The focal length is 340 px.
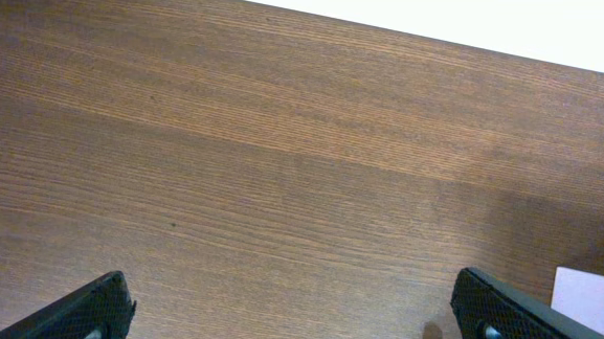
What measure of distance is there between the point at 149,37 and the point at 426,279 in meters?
0.376

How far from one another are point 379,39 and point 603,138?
0.863 feet

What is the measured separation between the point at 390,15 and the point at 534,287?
1.032ft

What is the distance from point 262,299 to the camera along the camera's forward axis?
32.6cm

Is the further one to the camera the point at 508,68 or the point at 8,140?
the point at 508,68

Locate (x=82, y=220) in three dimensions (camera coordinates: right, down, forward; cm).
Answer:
(-21.3, 4.9, 32.4)

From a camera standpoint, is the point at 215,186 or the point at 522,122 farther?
the point at 522,122

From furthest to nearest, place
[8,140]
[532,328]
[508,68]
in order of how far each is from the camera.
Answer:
[508,68], [8,140], [532,328]

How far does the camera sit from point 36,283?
0.314m

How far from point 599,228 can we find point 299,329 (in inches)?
12.80

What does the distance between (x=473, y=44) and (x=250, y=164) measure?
0.273 metres

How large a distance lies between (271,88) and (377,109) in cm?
11.2

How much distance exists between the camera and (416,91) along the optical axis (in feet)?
1.185

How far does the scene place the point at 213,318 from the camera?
32.1cm

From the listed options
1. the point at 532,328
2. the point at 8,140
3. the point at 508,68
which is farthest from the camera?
the point at 508,68

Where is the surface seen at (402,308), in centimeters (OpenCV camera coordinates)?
(9.8, 13.6, 33.4)

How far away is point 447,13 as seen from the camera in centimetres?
35.3

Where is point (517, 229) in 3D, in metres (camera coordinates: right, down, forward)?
(0.221, 0.062, 0.349)

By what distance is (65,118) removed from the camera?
33.4 cm

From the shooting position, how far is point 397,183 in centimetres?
34.8

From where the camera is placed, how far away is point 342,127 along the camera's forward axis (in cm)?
35.1

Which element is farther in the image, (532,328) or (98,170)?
(98,170)

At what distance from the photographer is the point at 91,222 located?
1.063 feet
